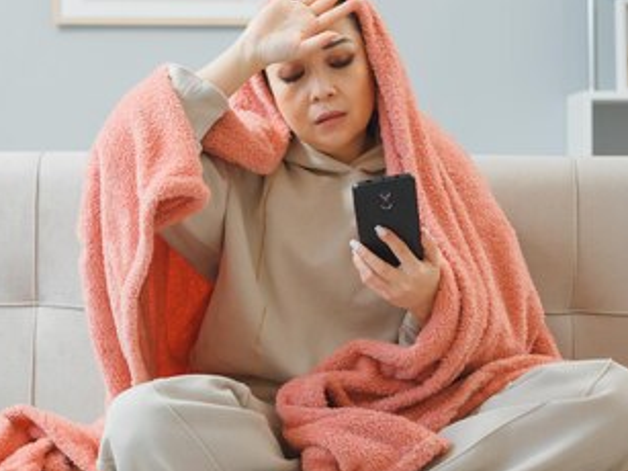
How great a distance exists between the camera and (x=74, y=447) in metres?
2.07

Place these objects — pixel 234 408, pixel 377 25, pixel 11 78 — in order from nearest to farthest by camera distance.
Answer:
1. pixel 234 408
2. pixel 377 25
3. pixel 11 78

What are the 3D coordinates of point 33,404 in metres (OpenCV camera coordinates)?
(-0.45, 0.27, 2.34)

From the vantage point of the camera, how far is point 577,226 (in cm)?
237

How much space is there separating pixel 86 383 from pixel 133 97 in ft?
1.61

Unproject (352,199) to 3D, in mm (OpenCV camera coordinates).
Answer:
(56, -52, 2095)

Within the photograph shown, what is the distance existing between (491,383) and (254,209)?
463 millimetres

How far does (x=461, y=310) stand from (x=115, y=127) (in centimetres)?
57

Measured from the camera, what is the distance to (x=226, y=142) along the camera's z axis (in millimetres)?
2170

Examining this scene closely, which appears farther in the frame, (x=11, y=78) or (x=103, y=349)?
(x=11, y=78)

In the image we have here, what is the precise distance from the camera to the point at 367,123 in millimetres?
2285

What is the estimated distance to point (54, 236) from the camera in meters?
2.37

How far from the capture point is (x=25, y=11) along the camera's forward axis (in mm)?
3775

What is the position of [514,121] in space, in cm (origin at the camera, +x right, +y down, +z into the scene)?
(52, -30, 376)

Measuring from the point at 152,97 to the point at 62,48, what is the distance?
1.74 meters

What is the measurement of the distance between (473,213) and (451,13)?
1606mm

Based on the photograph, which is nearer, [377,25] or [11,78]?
[377,25]

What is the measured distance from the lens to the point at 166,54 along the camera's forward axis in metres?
3.75

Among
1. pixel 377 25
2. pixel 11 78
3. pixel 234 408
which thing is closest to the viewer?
pixel 234 408

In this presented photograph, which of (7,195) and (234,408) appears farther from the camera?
(7,195)

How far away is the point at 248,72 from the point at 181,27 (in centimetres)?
161

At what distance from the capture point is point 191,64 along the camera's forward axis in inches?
147

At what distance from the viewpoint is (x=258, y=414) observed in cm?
195
